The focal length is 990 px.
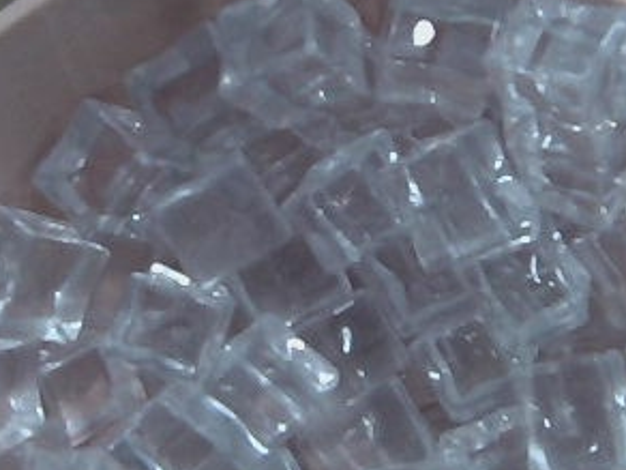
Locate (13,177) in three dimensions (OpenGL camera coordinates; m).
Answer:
(-0.064, 0.012, -0.212)

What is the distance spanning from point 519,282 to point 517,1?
0.06m

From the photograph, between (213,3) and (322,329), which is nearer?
(213,3)

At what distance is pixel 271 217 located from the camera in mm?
213

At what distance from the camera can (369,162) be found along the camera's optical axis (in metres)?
0.21

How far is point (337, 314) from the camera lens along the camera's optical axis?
0.22m

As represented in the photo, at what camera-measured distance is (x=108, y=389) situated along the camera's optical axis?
0.22 m

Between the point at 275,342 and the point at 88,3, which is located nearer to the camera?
the point at 88,3

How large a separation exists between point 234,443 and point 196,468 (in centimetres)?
1.0

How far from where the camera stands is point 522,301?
0.21 metres

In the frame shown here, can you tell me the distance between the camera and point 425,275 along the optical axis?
8.45 inches

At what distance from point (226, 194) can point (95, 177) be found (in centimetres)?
2.9

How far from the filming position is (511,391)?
8.48 inches

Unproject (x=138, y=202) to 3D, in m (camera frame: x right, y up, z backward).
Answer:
(-0.038, 0.007, -0.215)

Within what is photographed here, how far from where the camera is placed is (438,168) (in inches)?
8.11

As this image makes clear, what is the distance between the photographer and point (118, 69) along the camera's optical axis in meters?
0.21

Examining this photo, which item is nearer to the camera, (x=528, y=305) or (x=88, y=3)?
(x=88, y=3)

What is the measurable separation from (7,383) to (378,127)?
0.315 feet

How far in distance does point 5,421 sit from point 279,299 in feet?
0.21

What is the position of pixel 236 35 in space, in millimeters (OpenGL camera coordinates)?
(-15, 40, -198)

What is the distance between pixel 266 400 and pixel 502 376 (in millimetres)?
51
